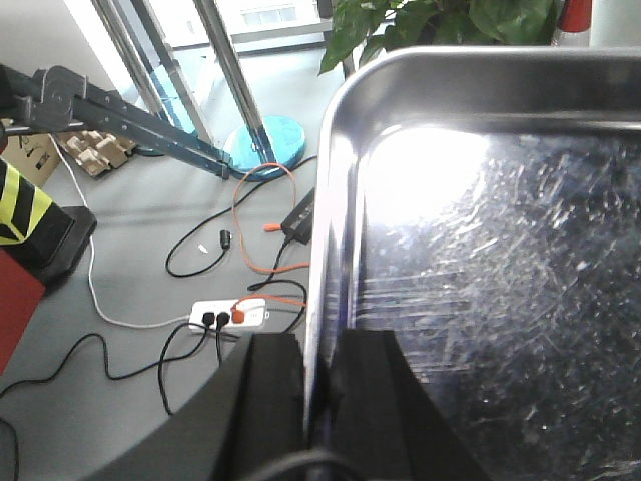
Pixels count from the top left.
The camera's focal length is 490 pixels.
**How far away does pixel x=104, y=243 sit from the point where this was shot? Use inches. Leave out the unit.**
66.7

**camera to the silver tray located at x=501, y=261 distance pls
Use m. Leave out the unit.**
0.175

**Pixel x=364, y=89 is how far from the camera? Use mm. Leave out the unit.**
197

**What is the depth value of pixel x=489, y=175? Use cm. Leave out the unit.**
19.8

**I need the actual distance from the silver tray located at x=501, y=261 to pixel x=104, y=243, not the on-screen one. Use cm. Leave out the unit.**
170.1

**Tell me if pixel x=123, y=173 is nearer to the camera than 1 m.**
No.

